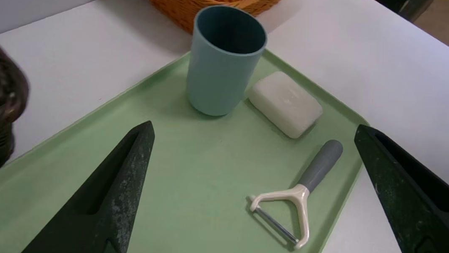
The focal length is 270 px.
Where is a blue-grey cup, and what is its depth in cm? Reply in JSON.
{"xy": [225, 59], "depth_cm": 24.5}
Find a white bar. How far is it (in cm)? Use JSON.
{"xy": [286, 103], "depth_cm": 33.3}
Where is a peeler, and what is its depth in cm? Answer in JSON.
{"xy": [297, 194], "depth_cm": 28.3}
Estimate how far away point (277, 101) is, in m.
0.331
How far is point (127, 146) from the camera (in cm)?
10.2
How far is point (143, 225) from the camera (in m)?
0.245
